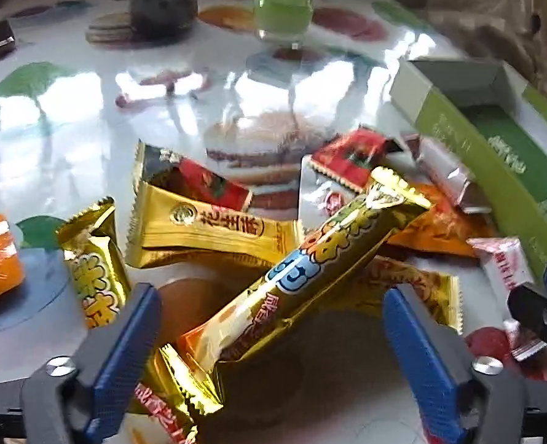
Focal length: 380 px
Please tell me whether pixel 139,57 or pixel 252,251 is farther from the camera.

Pixel 139,57.

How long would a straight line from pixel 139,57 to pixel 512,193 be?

0.290 m.

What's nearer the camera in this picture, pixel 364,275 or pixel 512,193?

Pixel 364,275.

